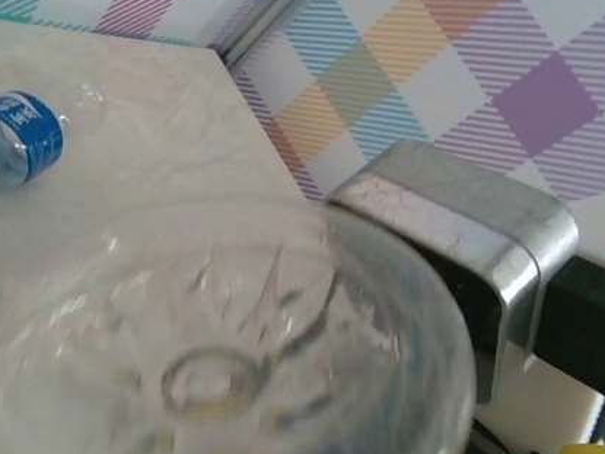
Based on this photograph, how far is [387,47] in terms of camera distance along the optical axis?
0.785 m

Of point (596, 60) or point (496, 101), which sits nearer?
point (596, 60)

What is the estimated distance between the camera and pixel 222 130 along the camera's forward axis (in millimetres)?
731

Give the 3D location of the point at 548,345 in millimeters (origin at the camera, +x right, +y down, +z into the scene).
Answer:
(45, 22, 106)

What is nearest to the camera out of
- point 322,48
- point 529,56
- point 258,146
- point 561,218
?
point 561,218

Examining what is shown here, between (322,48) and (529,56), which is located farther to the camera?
(322,48)

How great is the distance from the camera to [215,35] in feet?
2.730

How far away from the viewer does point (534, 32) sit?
696 millimetres

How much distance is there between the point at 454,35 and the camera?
74.0cm

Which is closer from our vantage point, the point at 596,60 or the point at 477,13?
the point at 596,60

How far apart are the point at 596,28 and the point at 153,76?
1.655 ft

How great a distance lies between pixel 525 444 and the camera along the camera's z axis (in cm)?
13.8

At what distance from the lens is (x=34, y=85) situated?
53.2 cm

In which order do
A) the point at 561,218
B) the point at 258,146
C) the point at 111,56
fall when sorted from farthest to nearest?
the point at 258,146 > the point at 111,56 > the point at 561,218

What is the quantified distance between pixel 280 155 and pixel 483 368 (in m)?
0.796

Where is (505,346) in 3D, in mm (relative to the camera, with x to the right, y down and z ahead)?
(36, 21, 103)

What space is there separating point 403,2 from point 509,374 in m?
0.733

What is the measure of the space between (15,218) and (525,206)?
0.429m

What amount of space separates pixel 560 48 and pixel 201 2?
1.438ft

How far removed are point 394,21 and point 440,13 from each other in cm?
6.1

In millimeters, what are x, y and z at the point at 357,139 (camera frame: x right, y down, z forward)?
(76, -122, 823)

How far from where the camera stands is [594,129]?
0.678 meters

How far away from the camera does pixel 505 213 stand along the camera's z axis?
100 mm
